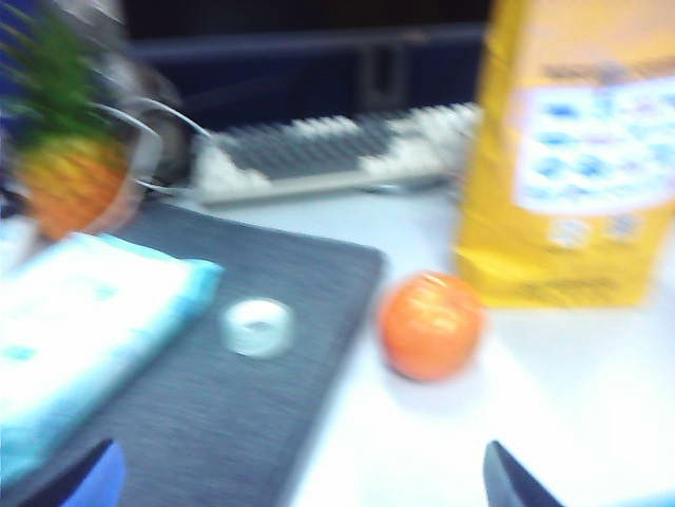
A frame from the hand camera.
the orange at (432, 317) along-axis offset from the gripper tips: 19.2 centimeters.
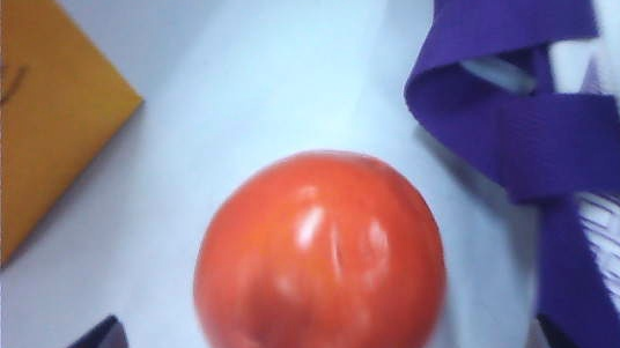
the yellow paper bag at (67, 100) along-axis offset from the gripper tips: 11.5 centimeters.
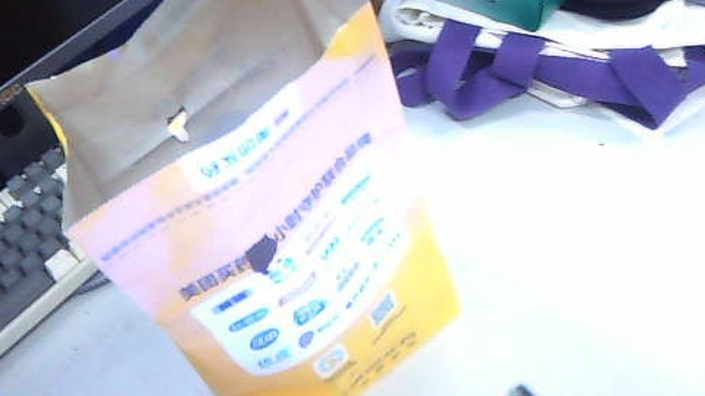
the bag at (240, 195) along-axis offset from the gripper tips: 15.7 centimeters.
